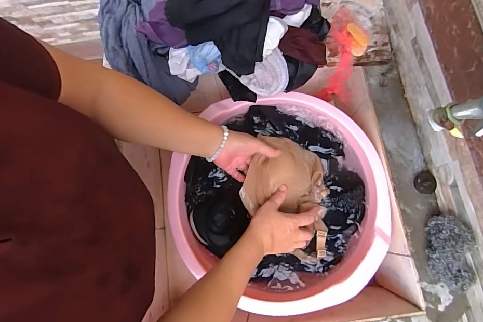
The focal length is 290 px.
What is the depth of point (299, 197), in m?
0.531
